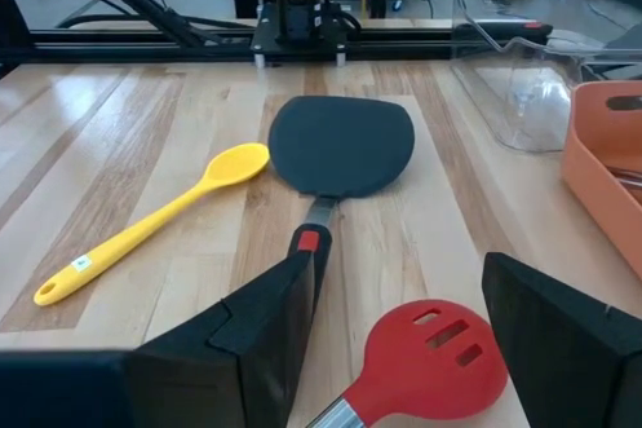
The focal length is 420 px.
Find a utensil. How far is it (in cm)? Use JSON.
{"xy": [240, 162], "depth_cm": 36.5}
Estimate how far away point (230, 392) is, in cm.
5.6
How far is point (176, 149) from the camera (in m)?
0.402
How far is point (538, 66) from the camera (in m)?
0.373
